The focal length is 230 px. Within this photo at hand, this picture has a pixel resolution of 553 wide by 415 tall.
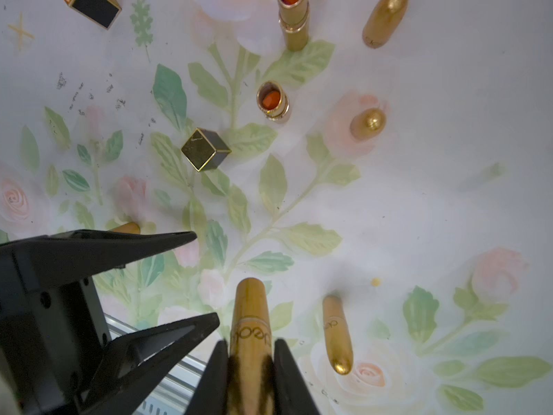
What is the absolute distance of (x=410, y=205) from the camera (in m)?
0.204

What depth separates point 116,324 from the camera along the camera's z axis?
0.273 meters

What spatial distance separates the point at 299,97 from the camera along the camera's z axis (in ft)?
0.643

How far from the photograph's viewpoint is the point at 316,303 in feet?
0.762

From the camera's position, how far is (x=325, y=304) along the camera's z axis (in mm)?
220

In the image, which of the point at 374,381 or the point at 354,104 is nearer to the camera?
the point at 354,104

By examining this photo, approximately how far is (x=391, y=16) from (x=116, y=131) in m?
0.241

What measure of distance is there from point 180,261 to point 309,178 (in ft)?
0.518

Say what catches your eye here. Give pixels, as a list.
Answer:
- gold lipstick (249,305)

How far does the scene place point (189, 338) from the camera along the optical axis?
0.132 m

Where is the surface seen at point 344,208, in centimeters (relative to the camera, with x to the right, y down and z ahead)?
(5.7, 0.1, 21.0)

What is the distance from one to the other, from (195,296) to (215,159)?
14.9cm

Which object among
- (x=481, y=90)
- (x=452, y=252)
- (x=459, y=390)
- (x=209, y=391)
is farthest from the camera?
(x=459, y=390)

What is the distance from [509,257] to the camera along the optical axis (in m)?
0.204

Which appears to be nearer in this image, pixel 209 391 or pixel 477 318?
pixel 209 391

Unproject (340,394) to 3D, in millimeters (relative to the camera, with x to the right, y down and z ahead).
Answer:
(67, 187, 251)

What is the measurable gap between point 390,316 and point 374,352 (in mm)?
41

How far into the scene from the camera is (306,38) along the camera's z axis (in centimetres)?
17.9
